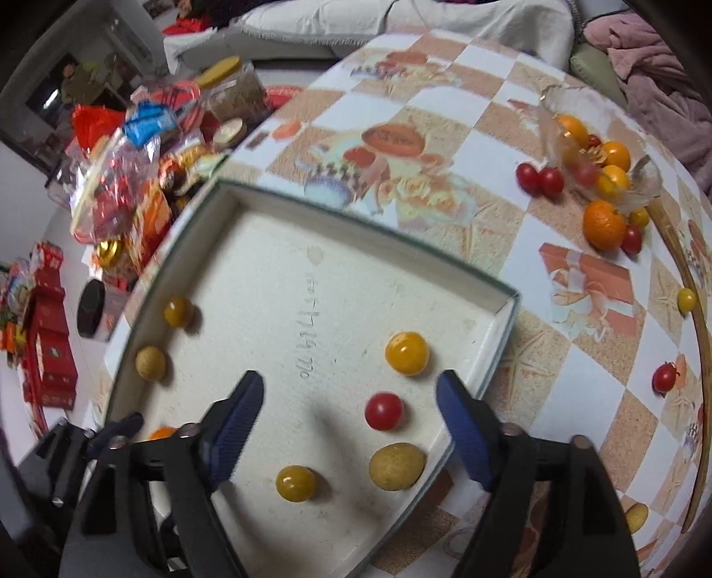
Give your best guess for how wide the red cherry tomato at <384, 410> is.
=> About 2.0 centimetres
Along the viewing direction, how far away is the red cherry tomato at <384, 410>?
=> About 12.6 centimetres
